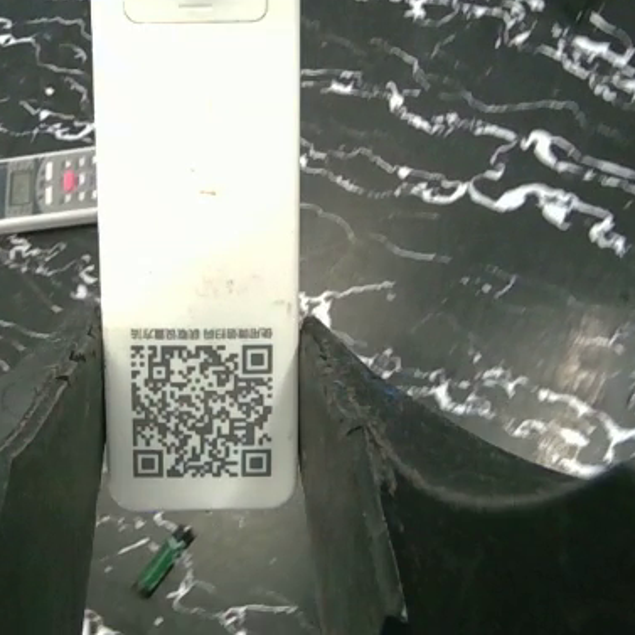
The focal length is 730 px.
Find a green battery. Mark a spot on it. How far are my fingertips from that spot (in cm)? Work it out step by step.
Where the fingertips would meet: pixel (200, 324), depth ~ 14.9 cm
Green battery: pixel (154, 575), depth ~ 40.0 cm
Ahead = object depth - fingertip depth = 40.0 - 14.9 = 25.1 cm
Right of the fingertips ~ -3.0 cm
Down from the fingertips ~ 16.8 cm
Total distance = sqrt(ahead**2 + right**2 + down**2) = sqrt(25.1**2 + (-3.0)**2 + 16.8**2) = 30.4 cm
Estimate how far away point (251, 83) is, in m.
0.12
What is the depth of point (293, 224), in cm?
12.5
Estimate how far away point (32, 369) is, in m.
0.11
